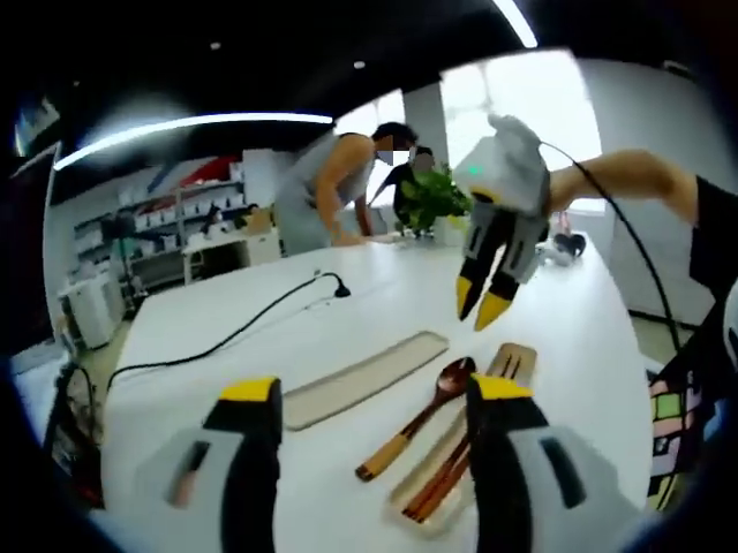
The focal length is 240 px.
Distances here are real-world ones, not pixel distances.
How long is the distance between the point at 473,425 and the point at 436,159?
2.990 m

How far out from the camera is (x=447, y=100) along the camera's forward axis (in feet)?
7.367

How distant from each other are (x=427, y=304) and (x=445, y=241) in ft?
1.919

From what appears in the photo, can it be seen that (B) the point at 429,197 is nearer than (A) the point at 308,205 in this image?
Yes

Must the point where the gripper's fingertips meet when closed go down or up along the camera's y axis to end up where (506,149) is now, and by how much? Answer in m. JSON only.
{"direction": "up", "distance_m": 0.140}

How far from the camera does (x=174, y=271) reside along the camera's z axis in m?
3.131

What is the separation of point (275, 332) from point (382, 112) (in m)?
3.629

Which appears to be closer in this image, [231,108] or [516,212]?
[516,212]

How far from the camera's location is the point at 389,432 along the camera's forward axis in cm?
19.0

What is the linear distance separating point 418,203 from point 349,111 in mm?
3415

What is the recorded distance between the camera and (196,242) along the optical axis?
2321 millimetres

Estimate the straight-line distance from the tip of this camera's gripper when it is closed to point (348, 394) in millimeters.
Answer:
148

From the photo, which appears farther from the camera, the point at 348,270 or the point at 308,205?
the point at 308,205

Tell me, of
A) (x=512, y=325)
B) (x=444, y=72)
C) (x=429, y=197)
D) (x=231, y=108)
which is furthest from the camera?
(x=231, y=108)

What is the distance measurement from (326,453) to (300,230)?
1073mm

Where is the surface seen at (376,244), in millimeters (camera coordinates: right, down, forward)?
(3, -138, 1151)

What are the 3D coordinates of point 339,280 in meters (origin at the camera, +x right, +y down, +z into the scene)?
(-0.080, 0.015, 0.532)

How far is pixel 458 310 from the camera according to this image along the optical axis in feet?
0.823

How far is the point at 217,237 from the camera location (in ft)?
7.771

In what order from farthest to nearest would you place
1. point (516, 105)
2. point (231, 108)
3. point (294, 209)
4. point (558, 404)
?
point (231, 108) > point (516, 105) > point (294, 209) > point (558, 404)

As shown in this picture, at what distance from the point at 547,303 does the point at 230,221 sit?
329.9 centimetres

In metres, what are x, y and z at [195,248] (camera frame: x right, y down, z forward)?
(-2.022, -0.286, 2.153)

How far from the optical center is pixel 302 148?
14.613ft

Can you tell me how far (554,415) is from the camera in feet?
0.527

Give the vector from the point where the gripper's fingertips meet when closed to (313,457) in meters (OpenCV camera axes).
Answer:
(-0.052, 0.111, 0.037)

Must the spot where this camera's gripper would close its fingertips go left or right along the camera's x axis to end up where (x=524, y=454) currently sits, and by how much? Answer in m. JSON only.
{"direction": "right", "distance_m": 0.046}

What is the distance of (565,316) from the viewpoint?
1.096ft
